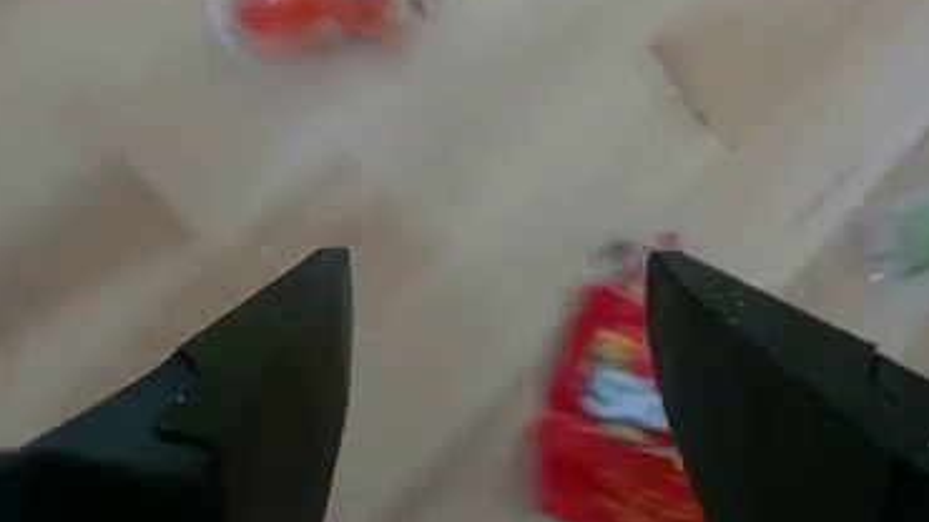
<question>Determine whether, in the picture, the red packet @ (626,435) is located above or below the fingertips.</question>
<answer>below</answer>
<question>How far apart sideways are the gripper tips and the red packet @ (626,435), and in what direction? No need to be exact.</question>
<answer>right by 2 in</answer>
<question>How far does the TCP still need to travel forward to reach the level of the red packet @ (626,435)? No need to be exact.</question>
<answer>about 4 in</answer>
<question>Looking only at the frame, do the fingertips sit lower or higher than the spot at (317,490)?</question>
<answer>higher</answer>
